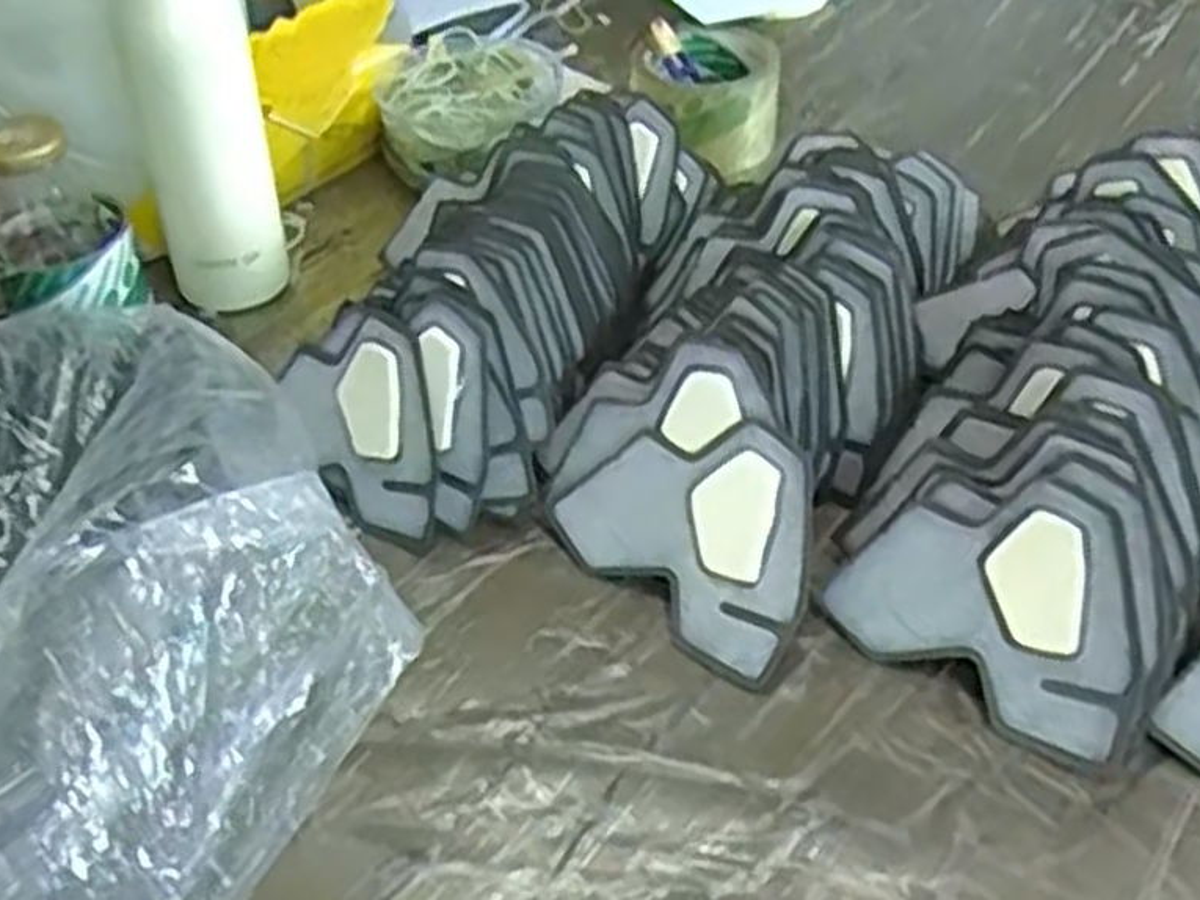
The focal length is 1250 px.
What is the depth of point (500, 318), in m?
0.62
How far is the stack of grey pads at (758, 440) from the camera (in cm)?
62.3
